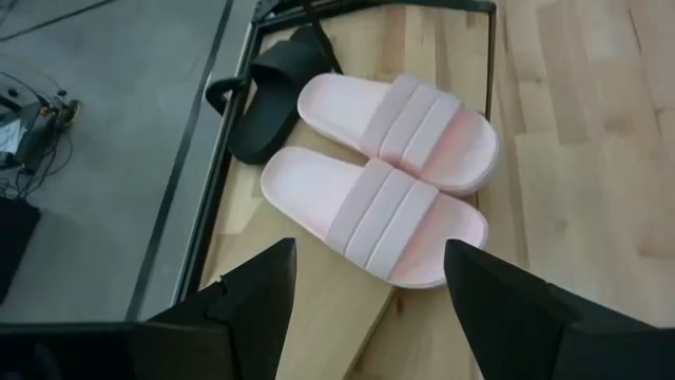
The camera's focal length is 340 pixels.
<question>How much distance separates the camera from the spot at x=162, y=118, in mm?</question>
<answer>2163 millimeters</answer>
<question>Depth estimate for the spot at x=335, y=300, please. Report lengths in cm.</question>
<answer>34.5 centimeters</answer>
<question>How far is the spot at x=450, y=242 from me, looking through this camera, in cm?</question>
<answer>10.6 centimeters</answer>
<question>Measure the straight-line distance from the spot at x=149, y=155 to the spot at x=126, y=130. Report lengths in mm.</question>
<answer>379 millimeters</answer>
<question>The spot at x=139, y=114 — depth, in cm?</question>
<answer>227.8 centimeters</answer>
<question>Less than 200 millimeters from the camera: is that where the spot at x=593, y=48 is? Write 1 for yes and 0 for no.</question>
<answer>0</answer>
